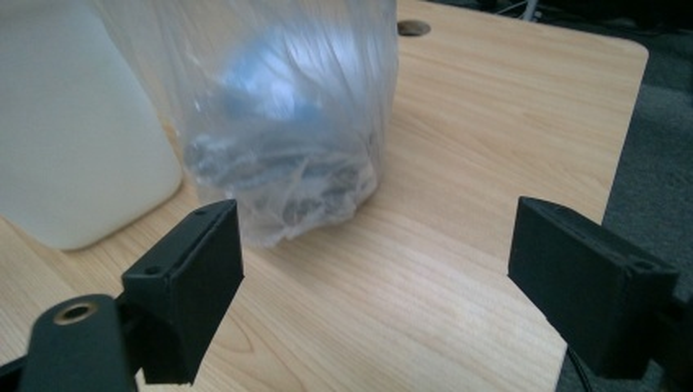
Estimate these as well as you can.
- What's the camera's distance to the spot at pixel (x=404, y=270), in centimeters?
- 22.6 cm
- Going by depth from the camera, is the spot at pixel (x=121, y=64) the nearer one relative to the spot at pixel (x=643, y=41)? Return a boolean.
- true
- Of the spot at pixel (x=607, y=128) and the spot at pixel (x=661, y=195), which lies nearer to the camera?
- the spot at pixel (x=607, y=128)
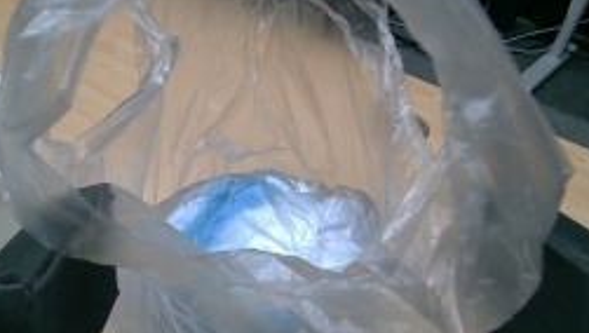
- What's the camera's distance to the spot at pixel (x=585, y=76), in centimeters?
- 190.2 cm
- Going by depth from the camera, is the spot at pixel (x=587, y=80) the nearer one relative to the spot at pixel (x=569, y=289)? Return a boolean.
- false
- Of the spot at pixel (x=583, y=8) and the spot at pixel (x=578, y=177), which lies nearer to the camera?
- the spot at pixel (x=578, y=177)
